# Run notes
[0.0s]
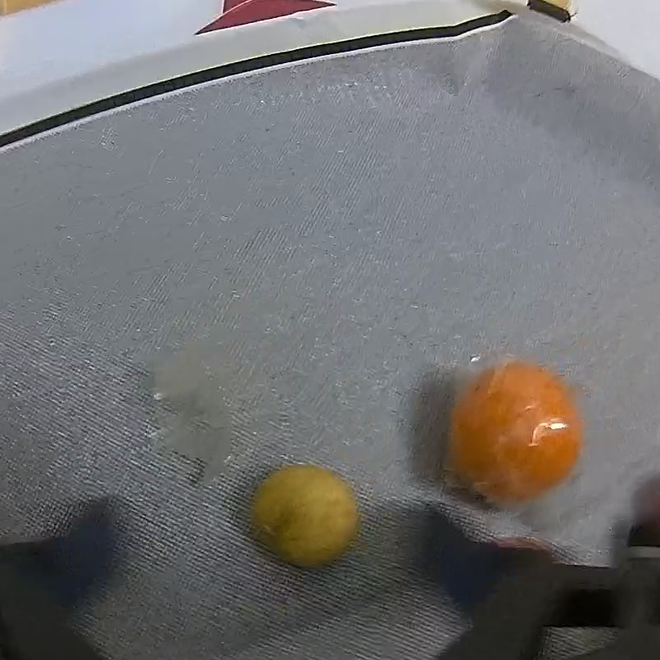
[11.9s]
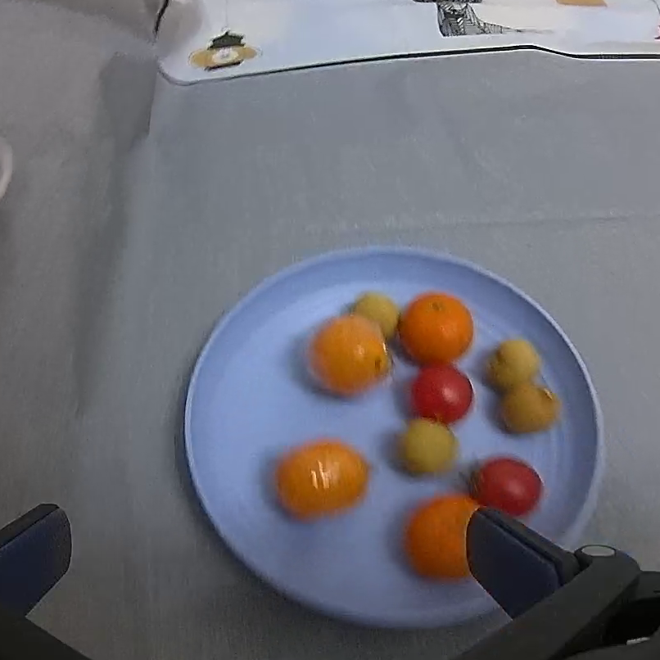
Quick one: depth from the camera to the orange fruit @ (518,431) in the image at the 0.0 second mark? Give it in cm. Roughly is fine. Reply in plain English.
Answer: The camera is 14 centimetres from the orange fruit @ (518,431) in the image at the 0.0 second mark.
